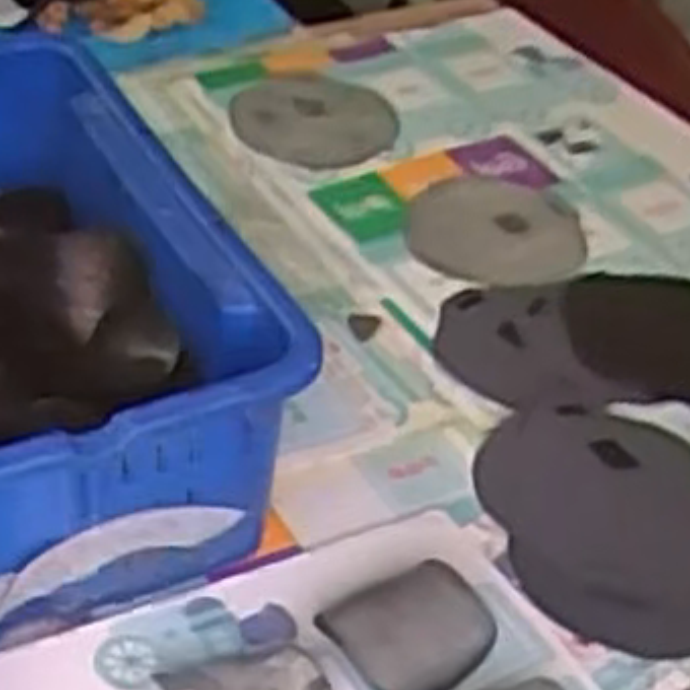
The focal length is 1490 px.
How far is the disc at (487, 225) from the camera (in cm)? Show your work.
Edges: (407, 234), (585, 234)
Actual span ~ 14.9 cm
Span in the image = 585 - 407 = 178 px
Depth = focal length * actual span / span in the image = 1490 * 14.9 / 178 = 124.7 cm
